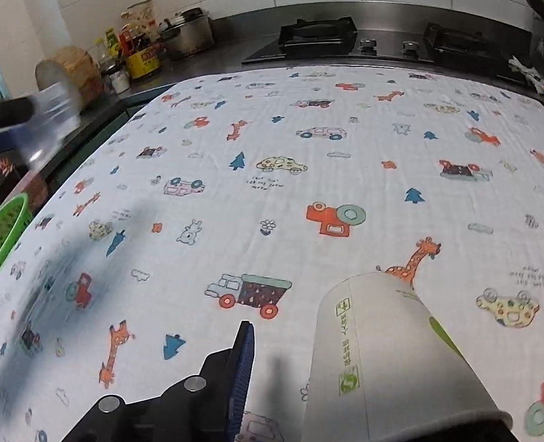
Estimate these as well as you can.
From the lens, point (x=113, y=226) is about 27.8 centimetres away.
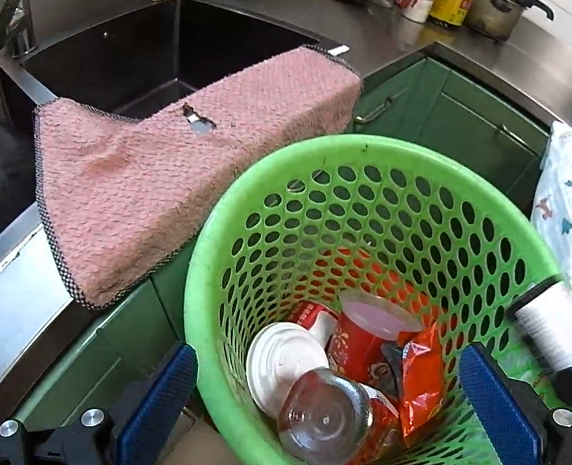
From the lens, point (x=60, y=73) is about 41.7 centimetres away.
